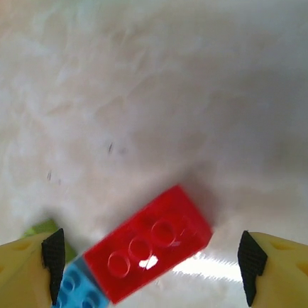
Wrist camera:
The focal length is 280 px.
[request] Using the camera on my hand, how far up or down is the loose blue brick at (79, 288) from where I point?
[reply] 2.9 inches down.
[request] How far must you still advance to be level with the loose blue brick at (79, 288)?
[reply] Around 1.5 inches.
[request] how far ahead of the gripper tips is the red brick at (149, 240) along its axis
[reply] Around 1.4 inches.
[request] Before grasping the loose blue brick at (79, 288), should you move the gripper right? Yes or no?
[reply] No.
